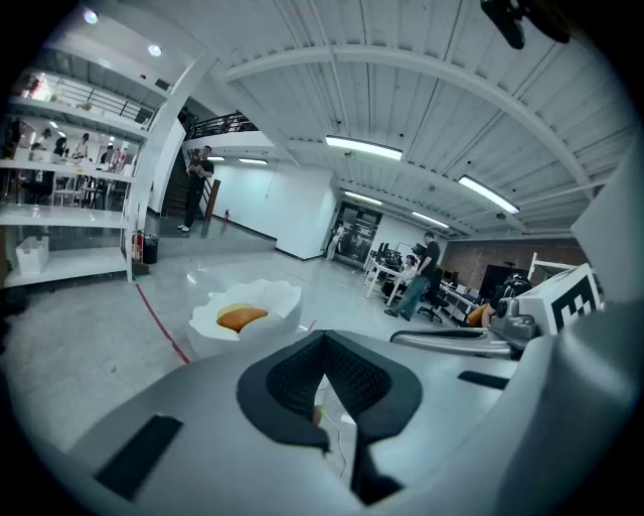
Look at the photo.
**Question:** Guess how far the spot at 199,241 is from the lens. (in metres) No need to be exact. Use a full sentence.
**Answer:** In camera coordinates, the spot at 199,241 has a depth of 2.17 m.

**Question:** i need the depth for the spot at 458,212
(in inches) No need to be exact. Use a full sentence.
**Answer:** Seen from the camera, the spot at 458,212 lies at a depth of 133 in.

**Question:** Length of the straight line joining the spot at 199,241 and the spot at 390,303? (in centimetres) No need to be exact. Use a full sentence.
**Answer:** In the real scene, the spot at 199,241 and the spot at 390,303 are separated by 397 cm, point to point.

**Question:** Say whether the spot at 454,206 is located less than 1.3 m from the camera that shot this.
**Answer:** No

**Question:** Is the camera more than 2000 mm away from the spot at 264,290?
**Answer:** No

